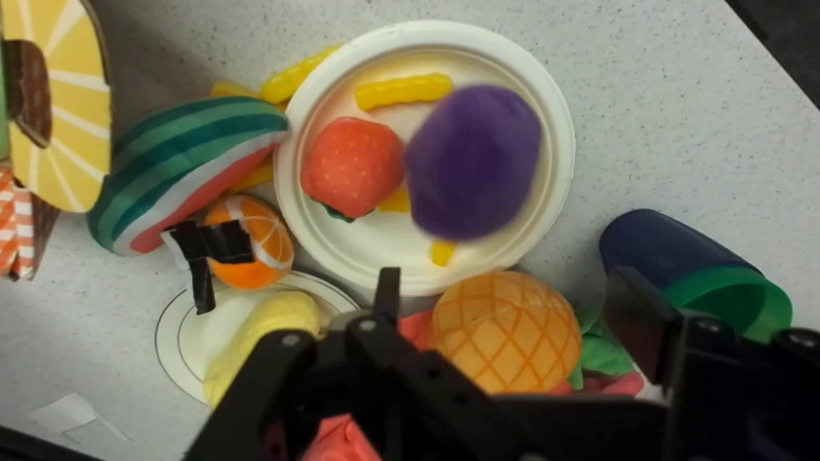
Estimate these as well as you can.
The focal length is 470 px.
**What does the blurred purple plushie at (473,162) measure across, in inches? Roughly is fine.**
3 inches.

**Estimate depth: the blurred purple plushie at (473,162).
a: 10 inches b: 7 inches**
a

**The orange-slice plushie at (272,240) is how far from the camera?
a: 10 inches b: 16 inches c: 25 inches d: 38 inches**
a

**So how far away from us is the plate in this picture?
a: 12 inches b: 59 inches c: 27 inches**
a

